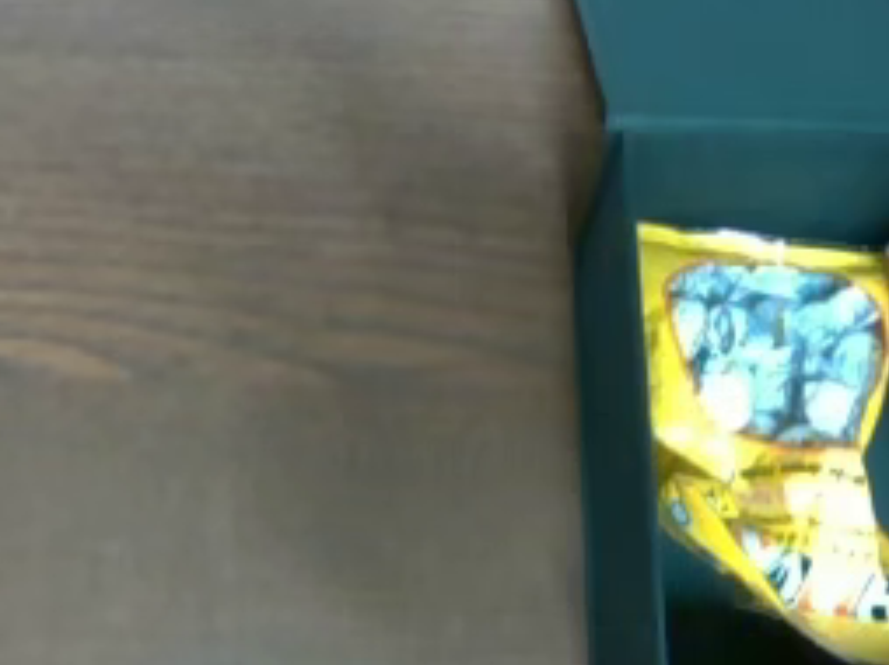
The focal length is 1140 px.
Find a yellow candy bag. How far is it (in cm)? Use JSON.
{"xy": [768, 309], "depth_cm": 38.4}
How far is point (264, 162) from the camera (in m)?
0.448
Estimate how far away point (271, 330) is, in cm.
42.5
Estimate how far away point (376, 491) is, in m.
0.405
